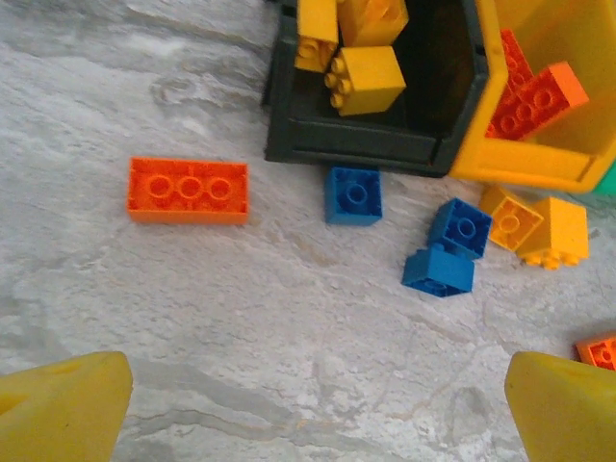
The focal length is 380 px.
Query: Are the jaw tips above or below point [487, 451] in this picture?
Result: Above
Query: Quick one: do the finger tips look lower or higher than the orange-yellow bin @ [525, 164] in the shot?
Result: Lower
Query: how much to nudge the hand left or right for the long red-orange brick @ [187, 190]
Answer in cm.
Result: Left by 7.3 centimeters
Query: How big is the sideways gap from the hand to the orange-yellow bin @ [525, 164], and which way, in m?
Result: Right by 0.139 meters
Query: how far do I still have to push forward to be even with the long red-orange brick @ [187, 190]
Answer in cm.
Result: 13.2 centimeters
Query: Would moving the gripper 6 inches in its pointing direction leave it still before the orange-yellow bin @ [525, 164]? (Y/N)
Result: Y
